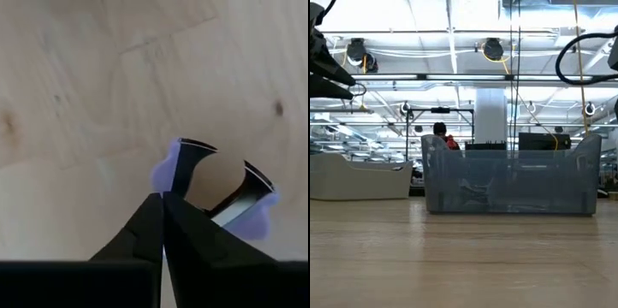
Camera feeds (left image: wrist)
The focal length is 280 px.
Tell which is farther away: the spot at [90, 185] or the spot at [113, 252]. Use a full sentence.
Comparing how far the spot at [90, 185] and the spot at [113, 252] are from the camera, the farther is the spot at [90, 185].
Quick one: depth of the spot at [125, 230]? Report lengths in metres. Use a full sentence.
The camera is separated from the spot at [125, 230] by 0.072 meters.
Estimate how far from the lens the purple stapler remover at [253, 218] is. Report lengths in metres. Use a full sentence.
The estimated depth of the purple stapler remover at [253, 218] from the camera is 0.126 meters.
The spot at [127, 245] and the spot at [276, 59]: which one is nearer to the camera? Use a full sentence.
When the spot at [127, 245] and the spot at [276, 59] are compared by distance to the camera, the closer is the spot at [127, 245].
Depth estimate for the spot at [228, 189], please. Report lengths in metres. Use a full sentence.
From the lens, the spot at [228, 189] is about 0.126 meters away.
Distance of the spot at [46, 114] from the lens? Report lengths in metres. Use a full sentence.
Relative to the camera, the spot at [46, 114] sits at a depth of 0.138 meters.
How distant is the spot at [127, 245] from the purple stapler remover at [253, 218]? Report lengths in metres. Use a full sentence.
Measured point to point, the purple stapler remover at [253, 218] and the spot at [127, 245] are 0.081 meters apart.
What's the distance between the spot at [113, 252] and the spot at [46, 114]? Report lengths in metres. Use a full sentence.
Measured point to point, the spot at [113, 252] and the spot at [46, 114] are 0.100 meters apart.
